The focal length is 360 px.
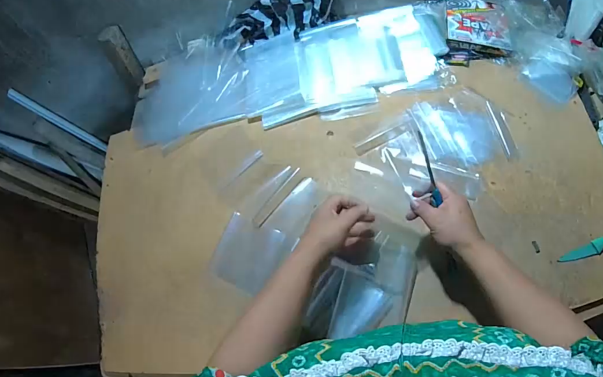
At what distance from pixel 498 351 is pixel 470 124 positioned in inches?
17.65

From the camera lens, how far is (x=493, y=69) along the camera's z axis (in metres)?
0.605

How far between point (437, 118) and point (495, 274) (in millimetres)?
315

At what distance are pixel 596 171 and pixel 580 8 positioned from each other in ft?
1.160

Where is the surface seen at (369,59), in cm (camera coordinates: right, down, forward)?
(11.7, -23.8, 61.7)

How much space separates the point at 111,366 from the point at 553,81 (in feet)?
3.344

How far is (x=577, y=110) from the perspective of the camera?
0.534m

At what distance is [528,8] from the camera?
619mm

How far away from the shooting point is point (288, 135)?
64.5cm

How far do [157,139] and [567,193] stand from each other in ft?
2.583

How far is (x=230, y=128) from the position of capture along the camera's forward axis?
2.219 feet

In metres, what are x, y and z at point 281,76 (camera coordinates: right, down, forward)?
(-0.045, -0.221, 0.684)

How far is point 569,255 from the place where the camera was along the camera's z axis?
44.0 centimetres

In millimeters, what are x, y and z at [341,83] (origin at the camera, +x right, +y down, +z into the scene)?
(68, -192, 630)

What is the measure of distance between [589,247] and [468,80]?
0.382 meters

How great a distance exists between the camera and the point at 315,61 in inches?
26.16

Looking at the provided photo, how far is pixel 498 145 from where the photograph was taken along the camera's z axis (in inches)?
21.27

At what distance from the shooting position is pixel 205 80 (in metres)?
0.726
